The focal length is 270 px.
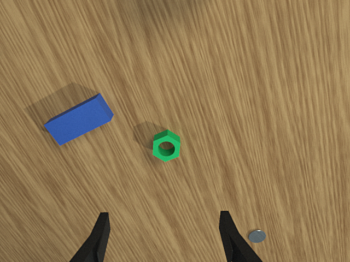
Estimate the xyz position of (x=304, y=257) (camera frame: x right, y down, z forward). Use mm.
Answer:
(164, 160, 347)

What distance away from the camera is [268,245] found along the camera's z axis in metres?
0.337

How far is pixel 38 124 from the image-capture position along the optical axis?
26.1 cm

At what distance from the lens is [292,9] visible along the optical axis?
220mm

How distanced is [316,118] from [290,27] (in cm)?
9.1

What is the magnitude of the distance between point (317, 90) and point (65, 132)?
235 mm

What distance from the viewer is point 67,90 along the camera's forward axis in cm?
24.6

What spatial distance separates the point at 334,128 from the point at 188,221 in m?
0.183

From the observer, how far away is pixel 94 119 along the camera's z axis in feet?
0.797

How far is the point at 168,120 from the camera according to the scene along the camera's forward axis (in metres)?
0.261

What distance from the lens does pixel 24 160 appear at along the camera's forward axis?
0.913ft

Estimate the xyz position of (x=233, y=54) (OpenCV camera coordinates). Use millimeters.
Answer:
(50, -66, 234)

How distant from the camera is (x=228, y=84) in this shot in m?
0.246

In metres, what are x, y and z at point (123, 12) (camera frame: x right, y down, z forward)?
(-0.042, -0.097, 0.218)

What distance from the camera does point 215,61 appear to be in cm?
23.7
